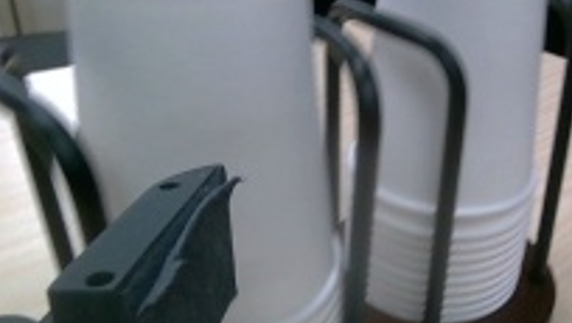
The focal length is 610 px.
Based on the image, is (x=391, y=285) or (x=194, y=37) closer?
(x=194, y=37)

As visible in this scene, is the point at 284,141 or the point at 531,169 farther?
the point at 531,169

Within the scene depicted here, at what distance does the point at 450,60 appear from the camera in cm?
17.1

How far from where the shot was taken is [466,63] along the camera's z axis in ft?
0.613

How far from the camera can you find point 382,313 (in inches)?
9.28

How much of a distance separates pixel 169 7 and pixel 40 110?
32mm

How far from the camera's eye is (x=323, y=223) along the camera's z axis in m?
0.167

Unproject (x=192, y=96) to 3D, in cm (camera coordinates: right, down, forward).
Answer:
(-1.9, -1.4, 13.2)

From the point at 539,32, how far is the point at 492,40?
0.083ft

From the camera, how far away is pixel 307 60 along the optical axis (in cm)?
14.8

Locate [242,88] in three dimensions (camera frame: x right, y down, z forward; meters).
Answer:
(-0.009, -0.016, 0.134)

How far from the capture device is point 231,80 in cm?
13.3

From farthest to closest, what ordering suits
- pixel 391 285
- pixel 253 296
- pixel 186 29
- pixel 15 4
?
pixel 15 4
pixel 391 285
pixel 253 296
pixel 186 29

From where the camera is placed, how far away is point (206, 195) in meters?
0.095

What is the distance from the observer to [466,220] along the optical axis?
208mm

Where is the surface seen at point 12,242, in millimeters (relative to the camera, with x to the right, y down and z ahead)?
(-127, 38, 309)

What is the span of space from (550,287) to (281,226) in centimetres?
15.6

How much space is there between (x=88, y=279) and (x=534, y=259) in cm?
22.3

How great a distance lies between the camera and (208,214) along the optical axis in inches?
3.66

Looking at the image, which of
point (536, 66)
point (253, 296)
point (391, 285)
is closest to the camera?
point (253, 296)

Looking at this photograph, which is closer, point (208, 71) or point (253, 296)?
point (208, 71)

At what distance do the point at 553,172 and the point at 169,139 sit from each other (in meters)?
0.160
